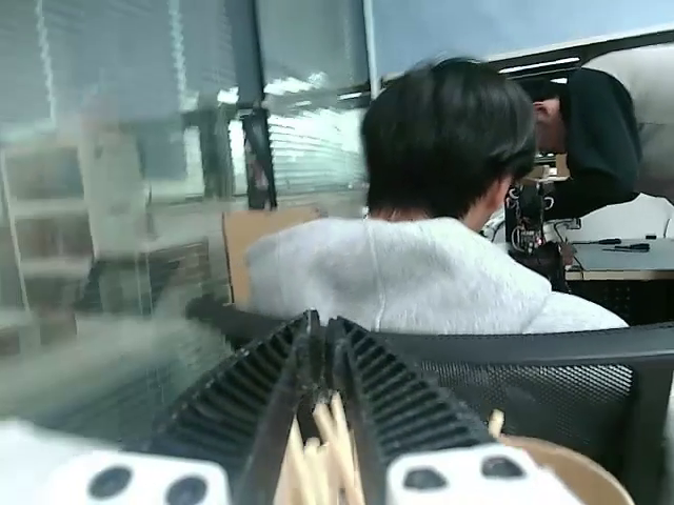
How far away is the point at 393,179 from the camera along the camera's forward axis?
566 millimetres

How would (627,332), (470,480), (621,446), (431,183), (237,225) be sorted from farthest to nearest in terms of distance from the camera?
(237,225) → (431,183) → (621,446) → (627,332) → (470,480)

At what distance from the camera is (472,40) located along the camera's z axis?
3.076 m

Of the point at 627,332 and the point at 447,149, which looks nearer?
the point at 627,332

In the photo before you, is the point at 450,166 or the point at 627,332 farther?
the point at 450,166

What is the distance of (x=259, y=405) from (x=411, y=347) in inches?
11.85

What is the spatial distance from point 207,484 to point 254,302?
451mm

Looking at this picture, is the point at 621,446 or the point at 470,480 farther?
the point at 621,446

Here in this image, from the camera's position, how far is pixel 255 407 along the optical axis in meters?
0.097

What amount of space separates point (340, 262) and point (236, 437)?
396 millimetres

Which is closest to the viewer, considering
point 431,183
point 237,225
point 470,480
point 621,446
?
point 470,480

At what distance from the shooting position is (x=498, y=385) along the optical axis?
42.4cm

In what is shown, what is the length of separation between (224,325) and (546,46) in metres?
3.100

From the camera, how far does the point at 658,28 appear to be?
2.654 meters

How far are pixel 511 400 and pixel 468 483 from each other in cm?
39.6

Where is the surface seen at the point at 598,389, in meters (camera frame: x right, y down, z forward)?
(0.221, 0.120, 0.419)

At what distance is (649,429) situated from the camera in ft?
1.436

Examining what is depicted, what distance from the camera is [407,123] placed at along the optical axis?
54.6 centimetres

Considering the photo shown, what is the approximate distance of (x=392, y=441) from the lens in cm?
8.6

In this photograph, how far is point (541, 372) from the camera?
1.366ft

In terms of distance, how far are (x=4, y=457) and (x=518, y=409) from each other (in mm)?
613

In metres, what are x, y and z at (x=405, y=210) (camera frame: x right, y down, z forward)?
(0.071, -0.050, 0.567)

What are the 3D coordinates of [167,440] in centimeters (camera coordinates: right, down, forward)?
(-3.3, 3.4, 8.7)
